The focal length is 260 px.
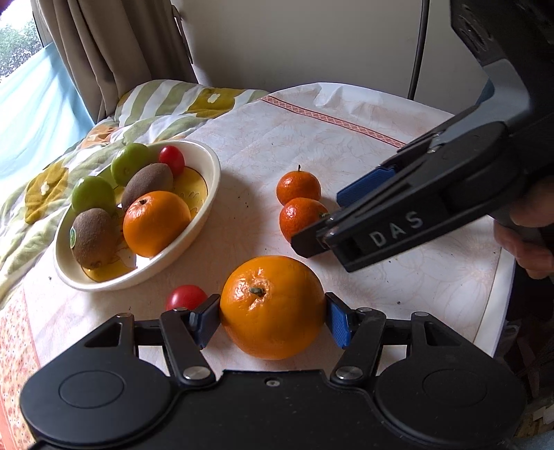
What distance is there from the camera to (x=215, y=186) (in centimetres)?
20.7

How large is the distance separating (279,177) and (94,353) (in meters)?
0.230

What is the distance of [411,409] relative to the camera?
0.141ft

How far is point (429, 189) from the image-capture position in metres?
0.072

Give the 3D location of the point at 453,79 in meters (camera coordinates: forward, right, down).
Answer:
(0.482, 0.510, -0.454)

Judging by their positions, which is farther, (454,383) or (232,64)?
(232,64)

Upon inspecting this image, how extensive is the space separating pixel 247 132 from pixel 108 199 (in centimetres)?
19.5

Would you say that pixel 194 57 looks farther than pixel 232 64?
Yes

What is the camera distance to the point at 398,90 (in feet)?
2.109

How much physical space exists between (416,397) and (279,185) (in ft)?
0.622

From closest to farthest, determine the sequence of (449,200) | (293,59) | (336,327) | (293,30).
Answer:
(449,200)
(336,327)
(293,30)
(293,59)

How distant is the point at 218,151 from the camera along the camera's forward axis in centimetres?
30.5

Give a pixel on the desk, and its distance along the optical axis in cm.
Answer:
[346, 138], 28.9 cm

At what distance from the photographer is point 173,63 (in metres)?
1.079

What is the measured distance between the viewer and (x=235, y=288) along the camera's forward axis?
129mm

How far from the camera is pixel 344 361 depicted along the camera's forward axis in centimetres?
6.8

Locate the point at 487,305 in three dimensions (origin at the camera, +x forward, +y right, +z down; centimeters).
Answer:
(14.2, 16.5, 5.0)

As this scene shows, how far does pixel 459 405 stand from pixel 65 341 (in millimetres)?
280
